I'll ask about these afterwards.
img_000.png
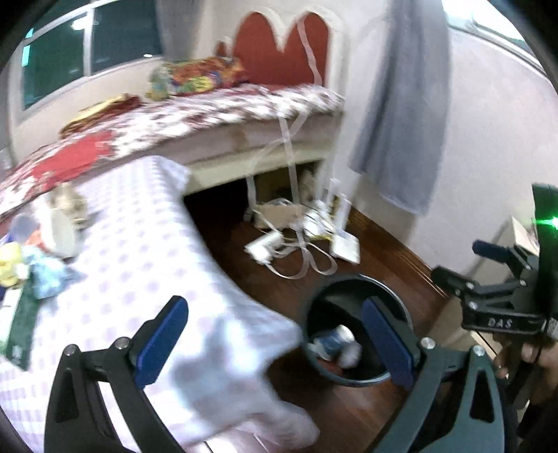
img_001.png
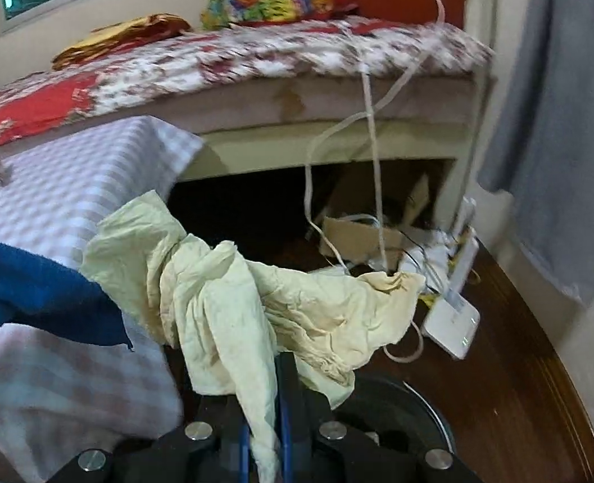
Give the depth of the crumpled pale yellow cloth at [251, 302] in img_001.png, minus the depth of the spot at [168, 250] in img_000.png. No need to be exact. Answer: -0.11 m
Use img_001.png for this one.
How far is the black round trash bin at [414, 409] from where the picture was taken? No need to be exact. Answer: 0.35 m
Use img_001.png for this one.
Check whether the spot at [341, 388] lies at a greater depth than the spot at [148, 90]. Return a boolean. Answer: false
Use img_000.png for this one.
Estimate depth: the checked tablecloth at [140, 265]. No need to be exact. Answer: 0.19 m
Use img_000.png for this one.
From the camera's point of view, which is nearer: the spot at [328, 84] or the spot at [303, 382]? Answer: the spot at [303, 382]
